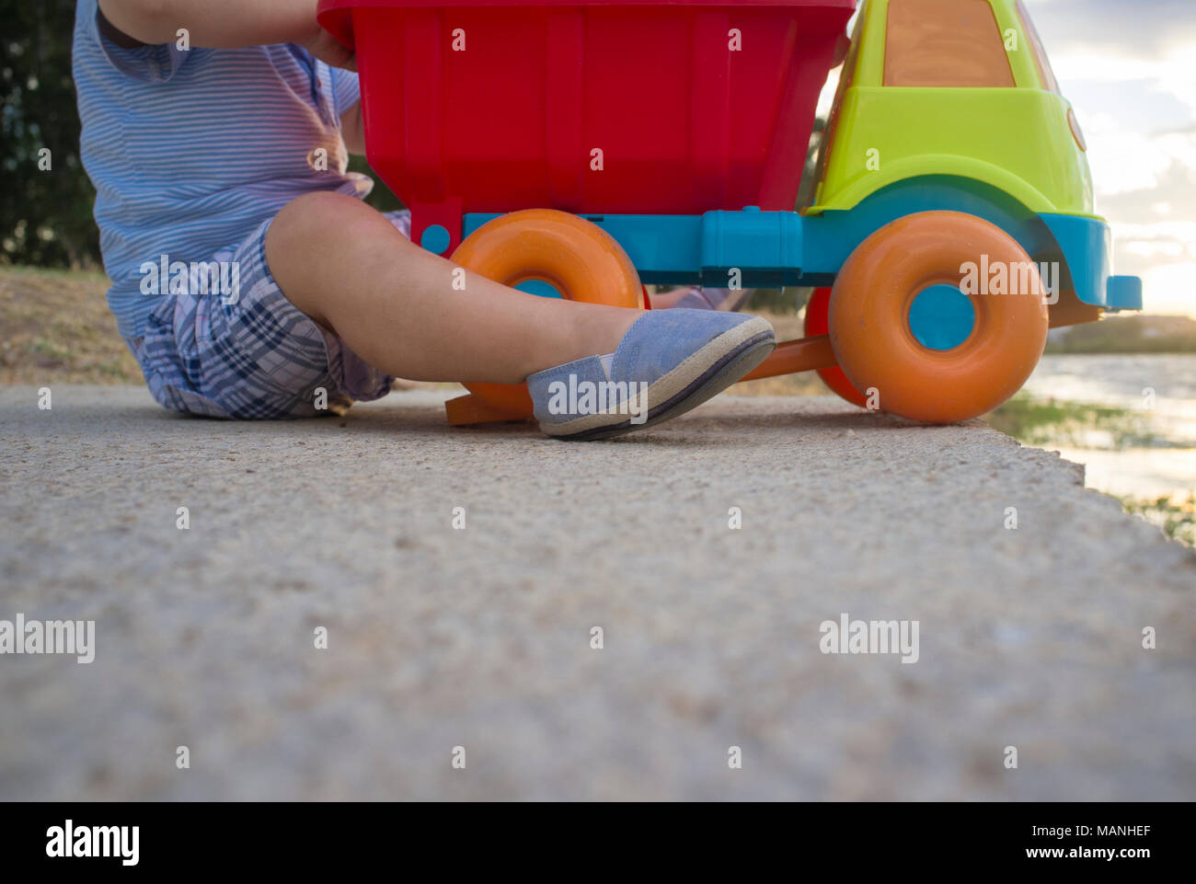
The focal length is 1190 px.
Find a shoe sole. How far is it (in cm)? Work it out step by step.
Position in the image: (694, 385)
Endpoints: (555, 438), (773, 335)
Span in the image = √((773 - 555)² + (438 - 335)²) = 241 px
Physical span ≈ 12.0 cm
Distance from the camera = focal length × physical span / span in the image = 1190 × 12.0 / 241 = 59.3 cm
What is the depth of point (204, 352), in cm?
74.8
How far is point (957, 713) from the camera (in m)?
0.35
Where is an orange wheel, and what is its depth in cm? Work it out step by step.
Position in the image: (937, 271)
Endpoints: (830, 310), (1045, 322)
Span in the image = √((1045 - 830)² + (322 - 310)²) = 215 px
Physical span ≈ 12.5 cm
Distance from the camera = focal length × physical span / span in the image = 1190 × 12.5 / 215 = 69.2 cm
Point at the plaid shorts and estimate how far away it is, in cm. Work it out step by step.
Position in the image: (251, 349)
Endpoints: (130, 341), (393, 379)
Span in the image = √((393 - 130)² + (379 - 341)²) = 266 px
Physical span ≈ 16.9 cm
Distance from the camera = focal length × physical span / span in the image = 1190 × 16.9 / 266 = 75.6 cm
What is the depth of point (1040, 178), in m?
0.71
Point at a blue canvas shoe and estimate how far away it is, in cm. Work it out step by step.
Position in the image: (649, 373)
Endpoints: (537, 415), (772, 327)
Span in the image = √((772 - 537)² + (415 - 327)²) = 251 px
Physical span ≈ 12.5 cm
Distance from the camera = focal length × physical span / span in the image = 1190 × 12.5 / 251 = 59.3 cm
